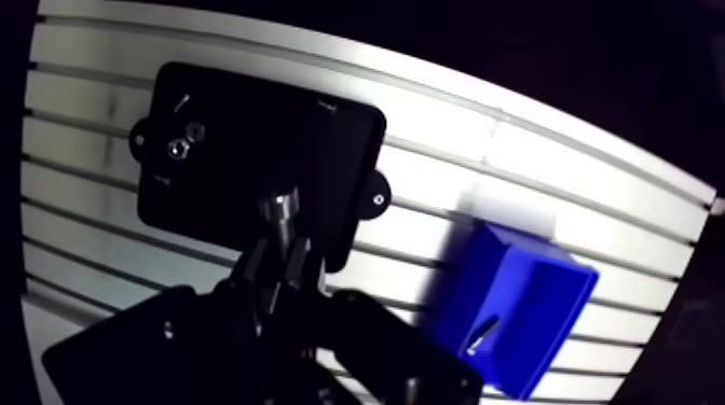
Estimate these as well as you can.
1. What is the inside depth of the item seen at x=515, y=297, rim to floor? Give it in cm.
7.3
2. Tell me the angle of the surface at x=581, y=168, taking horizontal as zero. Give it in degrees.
0
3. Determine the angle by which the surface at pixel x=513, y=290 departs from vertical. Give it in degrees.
89
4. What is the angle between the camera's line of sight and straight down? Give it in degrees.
17
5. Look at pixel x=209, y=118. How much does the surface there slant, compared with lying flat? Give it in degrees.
2
